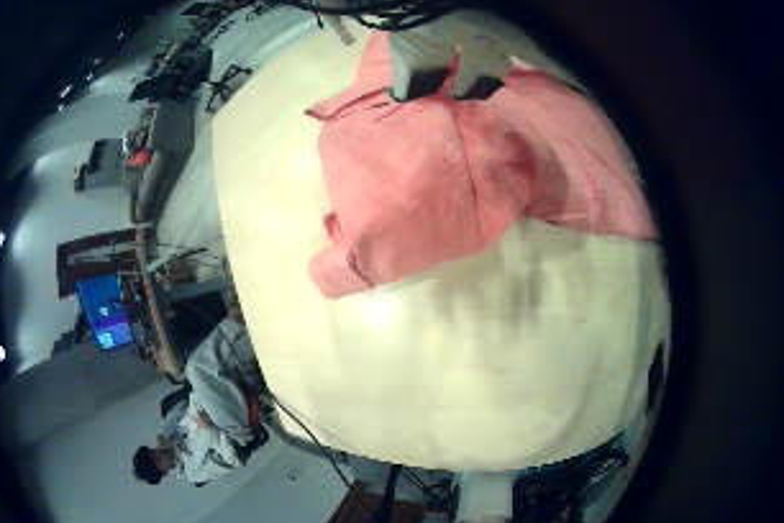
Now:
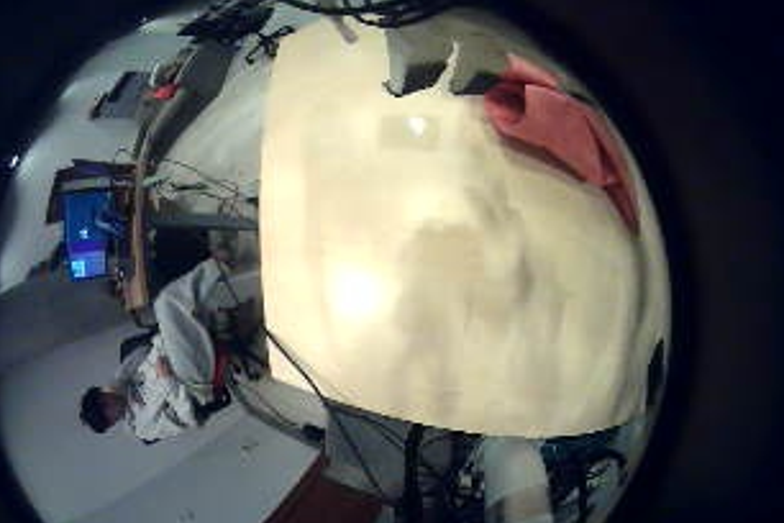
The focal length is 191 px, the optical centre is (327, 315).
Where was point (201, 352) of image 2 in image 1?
[233, 402]
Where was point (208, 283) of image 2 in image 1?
[228, 342]
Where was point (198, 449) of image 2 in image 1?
[245, 484]
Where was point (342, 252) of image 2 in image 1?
[304, 353]
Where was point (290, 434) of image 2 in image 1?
[329, 458]
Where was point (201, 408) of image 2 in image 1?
[243, 449]
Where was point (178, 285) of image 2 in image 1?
[202, 351]
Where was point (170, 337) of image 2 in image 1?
[203, 394]
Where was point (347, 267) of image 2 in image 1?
[311, 363]
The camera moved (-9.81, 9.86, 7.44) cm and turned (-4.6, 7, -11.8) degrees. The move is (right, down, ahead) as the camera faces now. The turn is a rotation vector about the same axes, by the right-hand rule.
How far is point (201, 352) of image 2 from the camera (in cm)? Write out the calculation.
In image 1: (233, 402)
Lens distortion: too large to triangulate
Depth by eye ≈ 79.7 cm
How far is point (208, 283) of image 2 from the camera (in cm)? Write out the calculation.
In image 1: (228, 342)
Lens distortion: too large to triangulate
Depth by eye ≈ 77.8 cm
